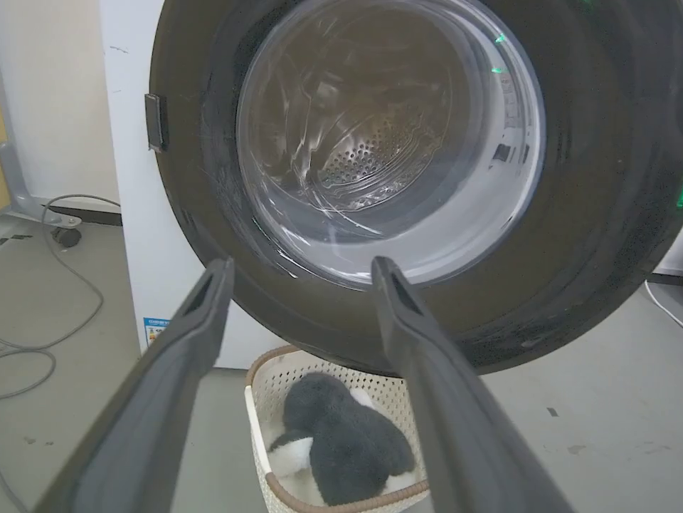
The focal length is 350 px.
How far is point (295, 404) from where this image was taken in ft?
1.806

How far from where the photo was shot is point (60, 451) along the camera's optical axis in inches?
19.23

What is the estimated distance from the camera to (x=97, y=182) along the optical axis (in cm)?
94.1

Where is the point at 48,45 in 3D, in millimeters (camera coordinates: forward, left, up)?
(745, 709, 514)

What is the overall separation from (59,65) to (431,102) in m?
0.918

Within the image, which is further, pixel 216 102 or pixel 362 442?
pixel 362 442

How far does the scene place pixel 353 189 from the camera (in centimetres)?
51.9

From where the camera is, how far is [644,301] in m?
1.236

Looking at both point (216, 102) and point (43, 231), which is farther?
point (43, 231)

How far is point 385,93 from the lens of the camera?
45.2 cm

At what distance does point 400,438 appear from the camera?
510mm

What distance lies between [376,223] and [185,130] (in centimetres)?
29.0

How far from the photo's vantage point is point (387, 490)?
0.450 metres

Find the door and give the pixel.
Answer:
(605, 179)

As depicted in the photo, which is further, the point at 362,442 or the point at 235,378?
the point at 235,378

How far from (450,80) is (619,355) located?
930 millimetres

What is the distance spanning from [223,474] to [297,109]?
54.5 centimetres

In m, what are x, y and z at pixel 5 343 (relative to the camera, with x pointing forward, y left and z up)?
(0.615, 0.662, -0.173)
